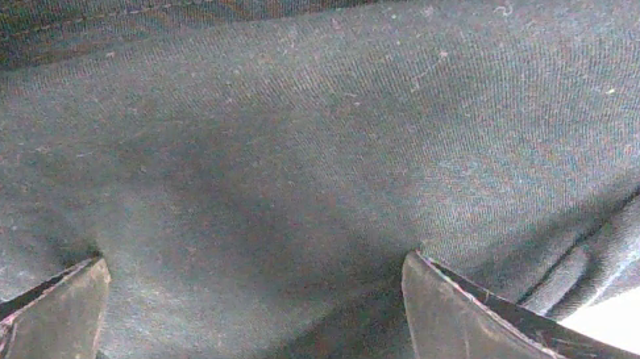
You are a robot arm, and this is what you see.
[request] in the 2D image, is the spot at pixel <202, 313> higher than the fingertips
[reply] no
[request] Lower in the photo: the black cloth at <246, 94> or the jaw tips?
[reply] the jaw tips
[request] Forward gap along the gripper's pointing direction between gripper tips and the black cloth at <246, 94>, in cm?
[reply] 0.8 centimeters
